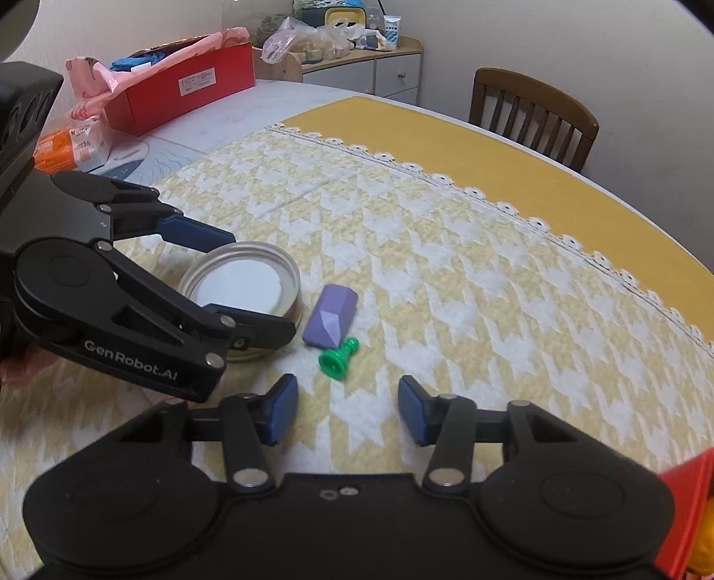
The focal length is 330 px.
camera-to-spot at column 255, row 491 distance ... 52 millimeters.
camera-to-spot at column 127, row 322 distance ... 96 millimeters.
camera-to-spot at column 134, row 152 distance ... 398 millimeters.
camera-to-spot at column 525, row 366 distance ... 181 millimeters.
camera-to-spot at column 158, row 237 distance ... 255 millimeters.
camera-to-spot at column 86, row 222 distance ... 114 millimeters.
the spot at column 316, row 380 depth estimate ... 177 millimeters.
Euclidean the spot at column 255, row 491–the spot at column 525, row 366 ... 179 millimeters.
